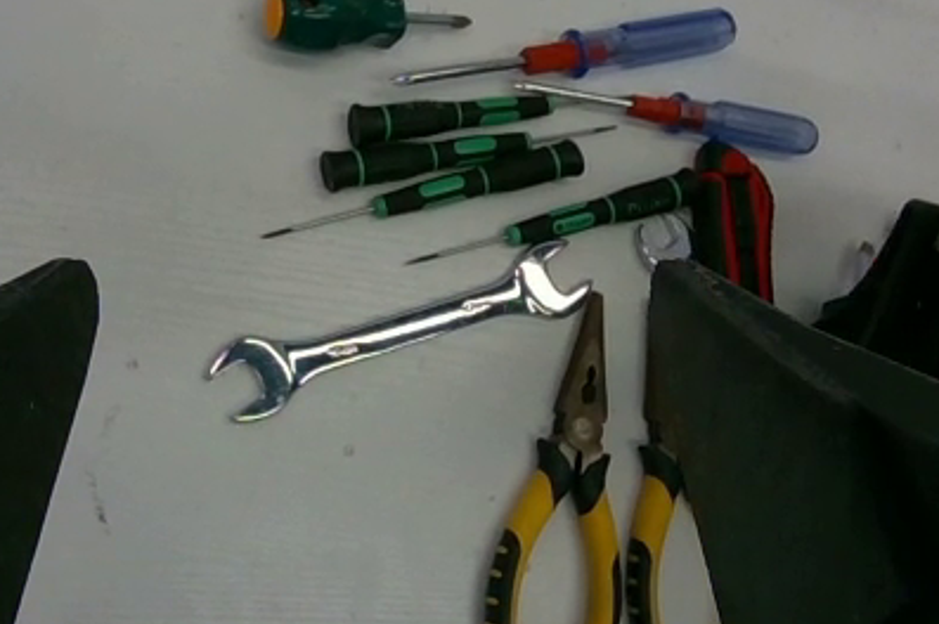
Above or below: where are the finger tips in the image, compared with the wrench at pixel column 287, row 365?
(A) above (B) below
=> A
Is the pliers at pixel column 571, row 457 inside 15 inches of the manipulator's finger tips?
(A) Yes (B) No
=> A
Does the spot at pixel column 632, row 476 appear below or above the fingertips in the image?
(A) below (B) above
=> A
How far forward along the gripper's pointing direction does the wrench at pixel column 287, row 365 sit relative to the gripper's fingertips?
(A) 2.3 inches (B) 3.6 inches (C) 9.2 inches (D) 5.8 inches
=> B
